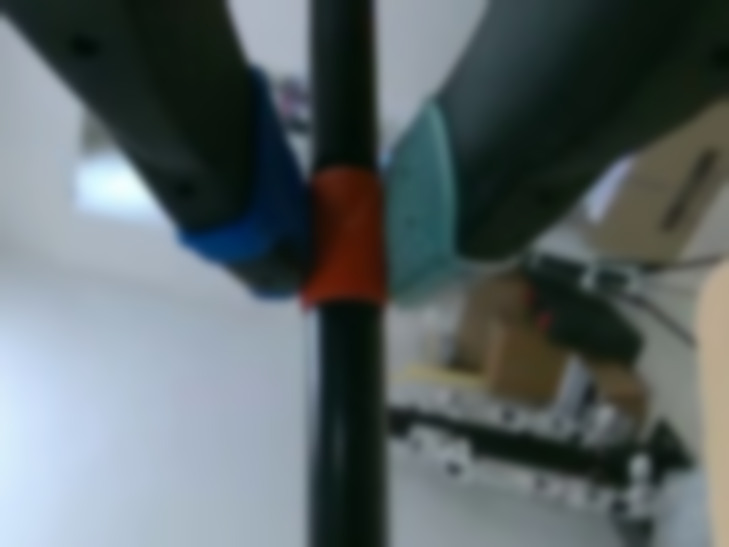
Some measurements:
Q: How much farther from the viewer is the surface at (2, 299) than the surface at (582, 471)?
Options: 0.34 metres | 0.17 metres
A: 0.34 metres
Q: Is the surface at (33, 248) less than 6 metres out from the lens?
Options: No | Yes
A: Yes
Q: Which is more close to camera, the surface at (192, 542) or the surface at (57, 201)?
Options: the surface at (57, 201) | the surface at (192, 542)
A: the surface at (192, 542)
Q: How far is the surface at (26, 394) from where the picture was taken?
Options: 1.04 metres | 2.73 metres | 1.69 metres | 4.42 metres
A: 1.69 metres
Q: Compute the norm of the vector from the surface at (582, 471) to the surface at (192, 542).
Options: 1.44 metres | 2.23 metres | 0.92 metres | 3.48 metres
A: 0.92 metres
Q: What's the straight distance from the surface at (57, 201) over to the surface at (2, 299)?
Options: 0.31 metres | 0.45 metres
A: 0.45 metres
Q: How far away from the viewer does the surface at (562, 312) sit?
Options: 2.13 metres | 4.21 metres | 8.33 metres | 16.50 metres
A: 2.13 metres
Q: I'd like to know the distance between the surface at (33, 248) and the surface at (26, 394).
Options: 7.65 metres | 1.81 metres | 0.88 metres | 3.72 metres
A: 0.88 metres
